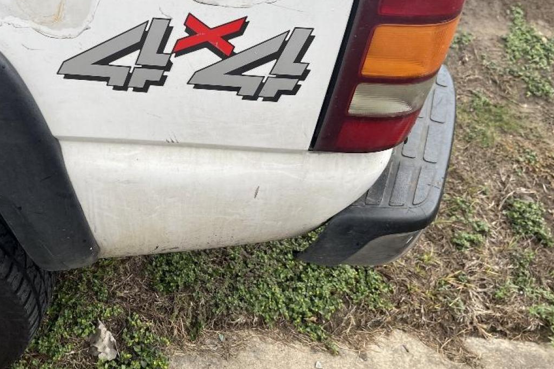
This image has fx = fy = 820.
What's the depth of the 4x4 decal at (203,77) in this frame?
1.19 m.
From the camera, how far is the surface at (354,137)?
1.28 m.
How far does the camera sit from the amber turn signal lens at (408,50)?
1.18 m.
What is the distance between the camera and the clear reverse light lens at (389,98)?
1.24 m.
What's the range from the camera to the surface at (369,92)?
1.22 m.
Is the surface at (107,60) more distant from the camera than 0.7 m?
Yes.
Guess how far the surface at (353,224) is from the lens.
1.39 m.
